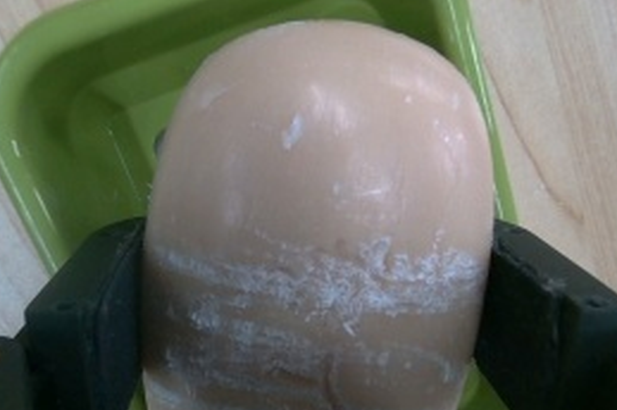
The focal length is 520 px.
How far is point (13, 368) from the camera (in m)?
0.063
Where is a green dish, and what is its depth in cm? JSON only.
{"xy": [91, 72], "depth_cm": 10.3}
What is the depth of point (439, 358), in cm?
8.0
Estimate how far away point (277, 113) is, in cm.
7.2
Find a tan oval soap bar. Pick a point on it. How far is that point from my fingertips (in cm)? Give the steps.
Where the fingertips would meet: at (316, 268), depth ≈ 11.2 cm
Tan oval soap bar: at (320, 222), depth ≈ 7.2 cm
Forward = object depth - fingertip depth = 7.2 - 11.2 = -4.0 cm
Right of the fingertips ≈ -0.3 cm
Down from the fingertips ≈ -0.9 cm
Distance = √(forward² + right² + down²) = √((-4.0)² + (-0.3)² + (-0.9)²) = 4.1 cm
